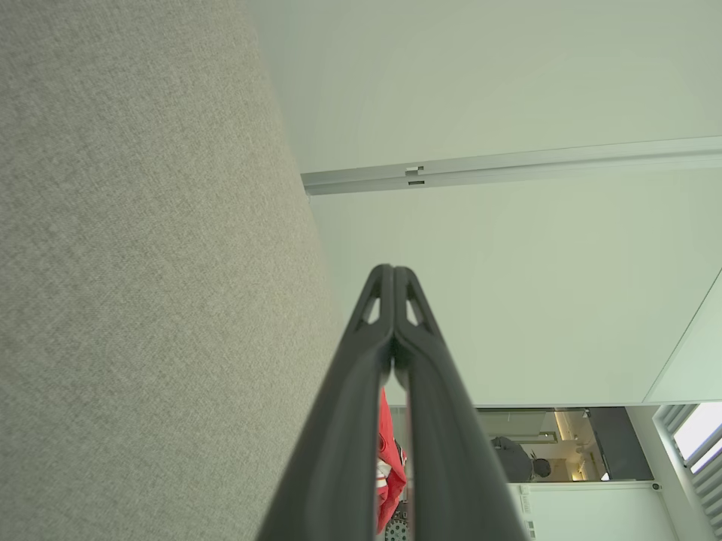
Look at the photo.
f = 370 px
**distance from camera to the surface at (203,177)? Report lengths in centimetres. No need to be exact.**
About 23 centimetres from the camera.

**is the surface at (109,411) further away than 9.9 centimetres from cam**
yes

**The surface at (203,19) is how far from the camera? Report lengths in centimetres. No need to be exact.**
That's 23 centimetres.

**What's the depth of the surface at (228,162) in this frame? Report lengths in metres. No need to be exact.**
The camera is 0.26 metres from the surface at (228,162).

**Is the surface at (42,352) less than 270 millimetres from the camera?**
yes

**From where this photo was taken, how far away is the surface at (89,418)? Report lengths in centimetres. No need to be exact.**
16 centimetres.

